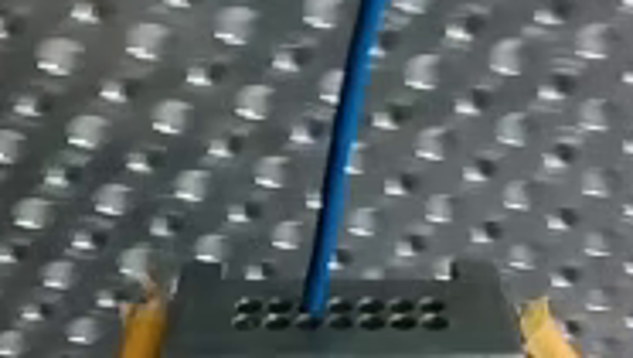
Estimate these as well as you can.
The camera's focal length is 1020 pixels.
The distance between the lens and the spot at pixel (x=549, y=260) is 10.7 in.
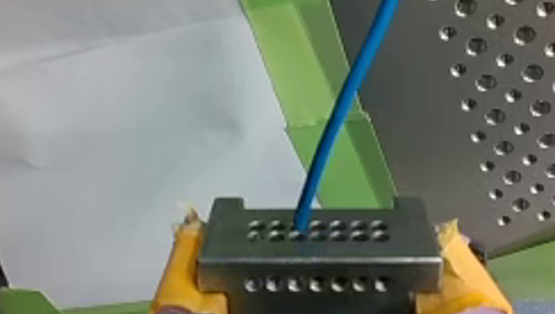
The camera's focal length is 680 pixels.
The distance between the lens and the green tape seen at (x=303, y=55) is 12.6 in.
